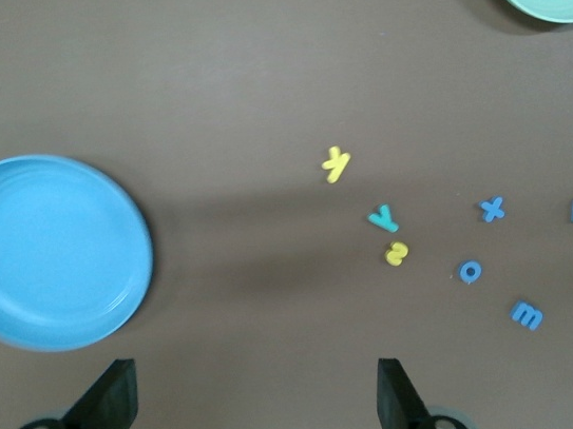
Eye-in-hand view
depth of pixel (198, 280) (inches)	17.3
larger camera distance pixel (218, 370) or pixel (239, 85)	pixel (218, 370)
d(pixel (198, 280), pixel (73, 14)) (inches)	11.2
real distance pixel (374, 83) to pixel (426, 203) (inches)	5.6
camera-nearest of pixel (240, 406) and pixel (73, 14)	pixel (73, 14)
